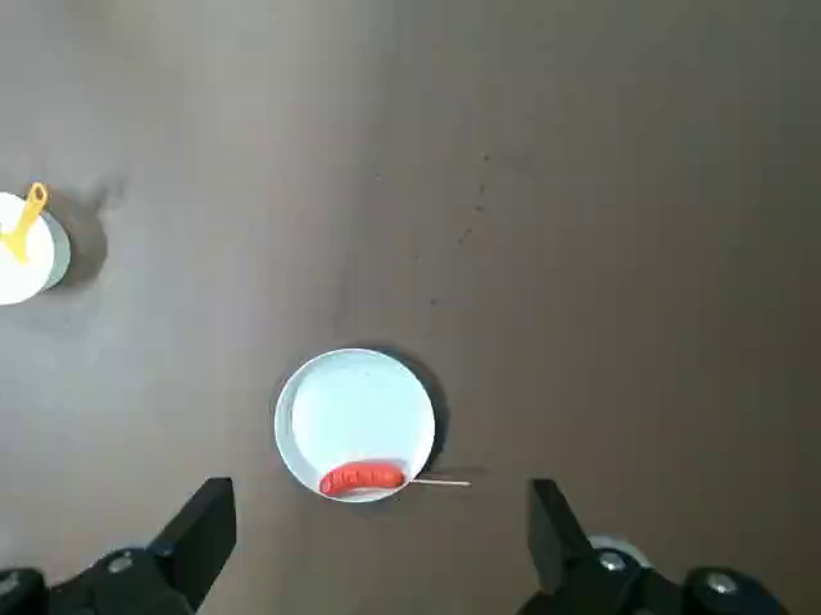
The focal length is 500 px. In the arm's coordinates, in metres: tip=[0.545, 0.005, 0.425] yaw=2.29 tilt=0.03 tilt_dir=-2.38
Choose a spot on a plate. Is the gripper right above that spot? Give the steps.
Plate: pixel (355, 408)
Where the gripper would land: (406, 324)
Offset right in the image: about -0.060 m
Offset up in the image: about -0.099 m
Image right, in the arm's axes = (cos(yaw), sin(yaw)) = (cos(2.29), sin(2.29)) = (-0.659, 0.752)
Image up, in the arm's axes = (-sin(yaw), cos(yaw)) = (-0.752, -0.659)
Move = offset right * image right + offset up * image up = -0.060 * (-0.659, 0.752) + (-0.099) * (-0.752, -0.659) = (0.114, 0.020) m
Goal = tip + move = (0.545, 0.005) + (0.114, 0.020) = (0.659, 0.025) m
Distance to move = sqrt(0.114^2 + 0.020^2) = 0.116 m
Lined up (within 0.02 m)? 0.116 >= 0.02, so no
